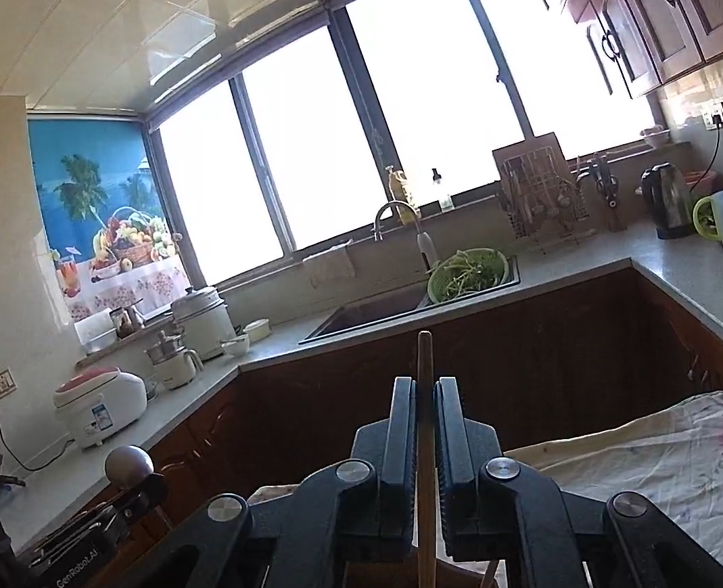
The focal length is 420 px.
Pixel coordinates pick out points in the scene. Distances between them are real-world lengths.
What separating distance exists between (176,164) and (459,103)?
1.708 metres

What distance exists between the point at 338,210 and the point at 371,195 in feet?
0.627

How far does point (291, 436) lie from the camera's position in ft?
5.196

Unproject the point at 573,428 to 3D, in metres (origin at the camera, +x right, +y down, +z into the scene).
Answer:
(0.693, 0.459, 1.207)

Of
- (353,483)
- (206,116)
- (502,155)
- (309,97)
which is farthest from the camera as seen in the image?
(206,116)

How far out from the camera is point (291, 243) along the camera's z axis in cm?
220.2

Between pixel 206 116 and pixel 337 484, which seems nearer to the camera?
pixel 337 484

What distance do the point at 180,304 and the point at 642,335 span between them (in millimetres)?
1866

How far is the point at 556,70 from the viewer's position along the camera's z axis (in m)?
1.549

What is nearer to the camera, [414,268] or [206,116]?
[414,268]

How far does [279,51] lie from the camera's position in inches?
77.17

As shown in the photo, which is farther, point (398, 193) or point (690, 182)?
point (398, 193)

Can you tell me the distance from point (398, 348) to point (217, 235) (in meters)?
1.495

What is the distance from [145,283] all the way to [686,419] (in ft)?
7.601

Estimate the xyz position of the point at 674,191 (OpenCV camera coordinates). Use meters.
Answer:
(0.924, -0.307, 0.958)

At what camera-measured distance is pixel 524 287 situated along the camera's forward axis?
3.791 ft

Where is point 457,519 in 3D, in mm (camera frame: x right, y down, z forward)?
(17, 44, 72)

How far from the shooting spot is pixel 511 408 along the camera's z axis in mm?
1261

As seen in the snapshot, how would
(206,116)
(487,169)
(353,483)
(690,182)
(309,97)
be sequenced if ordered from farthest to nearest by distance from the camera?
(206,116), (309,97), (487,169), (690,182), (353,483)

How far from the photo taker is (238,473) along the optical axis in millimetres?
1377

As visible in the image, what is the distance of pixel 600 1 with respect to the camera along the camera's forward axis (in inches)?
39.66

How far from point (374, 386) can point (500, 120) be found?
1279mm

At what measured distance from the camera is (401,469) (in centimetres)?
8.5
